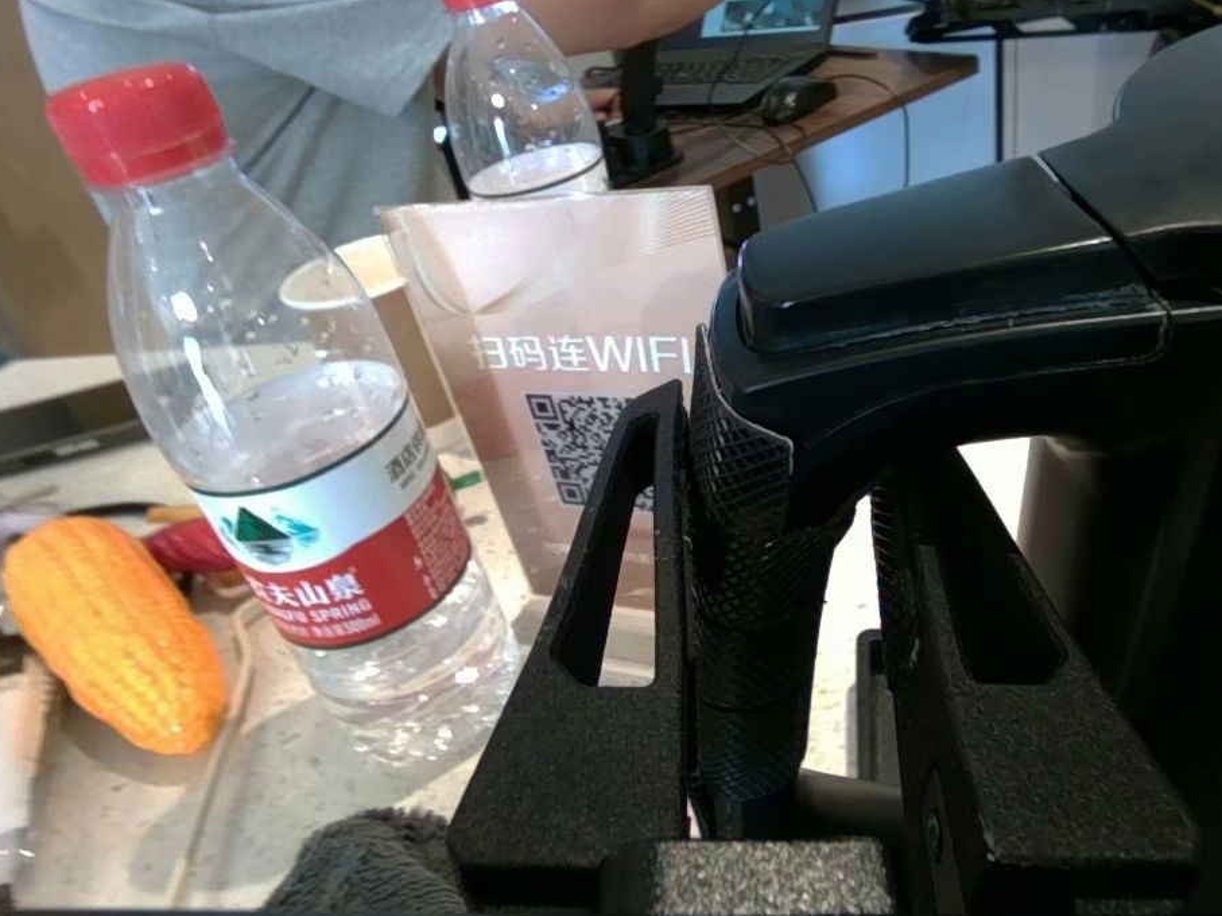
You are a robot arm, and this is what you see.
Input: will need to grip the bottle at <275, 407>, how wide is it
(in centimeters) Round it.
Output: 6 centimeters
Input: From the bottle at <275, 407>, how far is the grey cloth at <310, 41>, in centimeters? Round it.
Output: 52 centimeters
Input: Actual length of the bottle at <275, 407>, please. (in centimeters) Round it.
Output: 21 centimeters
